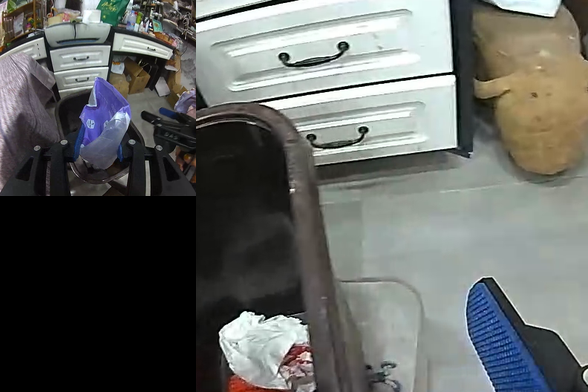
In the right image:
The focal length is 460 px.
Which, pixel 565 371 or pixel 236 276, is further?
pixel 236 276

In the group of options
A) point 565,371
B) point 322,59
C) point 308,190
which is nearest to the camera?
point 565,371

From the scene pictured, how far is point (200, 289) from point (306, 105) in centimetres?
41.2

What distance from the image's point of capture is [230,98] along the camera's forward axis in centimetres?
73.9

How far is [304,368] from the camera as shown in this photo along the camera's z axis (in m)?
0.404

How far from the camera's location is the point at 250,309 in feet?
1.600

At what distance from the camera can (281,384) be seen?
0.397 metres

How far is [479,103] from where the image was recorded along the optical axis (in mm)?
957

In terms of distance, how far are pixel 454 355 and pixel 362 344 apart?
0.823 ft

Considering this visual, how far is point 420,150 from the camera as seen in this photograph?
0.865 m

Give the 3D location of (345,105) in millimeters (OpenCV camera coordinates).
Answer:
(-77, -154, 761)

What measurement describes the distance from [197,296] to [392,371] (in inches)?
8.98

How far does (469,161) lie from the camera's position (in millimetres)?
930

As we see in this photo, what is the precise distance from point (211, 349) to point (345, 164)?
22.16 inches

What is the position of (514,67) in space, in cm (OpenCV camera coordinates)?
(22.1, -22.1, 76.7)

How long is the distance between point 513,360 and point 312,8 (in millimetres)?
624

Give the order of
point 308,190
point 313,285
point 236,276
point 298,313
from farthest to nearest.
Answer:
point 298,313
point 236,276
point 308,190
point 313,285

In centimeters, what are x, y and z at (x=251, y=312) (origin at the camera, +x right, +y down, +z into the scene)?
(-15.6, 13.4, 49.2)

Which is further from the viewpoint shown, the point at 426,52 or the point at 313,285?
the point at 426,52

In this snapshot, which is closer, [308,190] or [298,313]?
[308,190]

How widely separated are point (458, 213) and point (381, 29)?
14.73 inches

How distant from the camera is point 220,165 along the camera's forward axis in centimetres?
32.3

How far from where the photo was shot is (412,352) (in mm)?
496
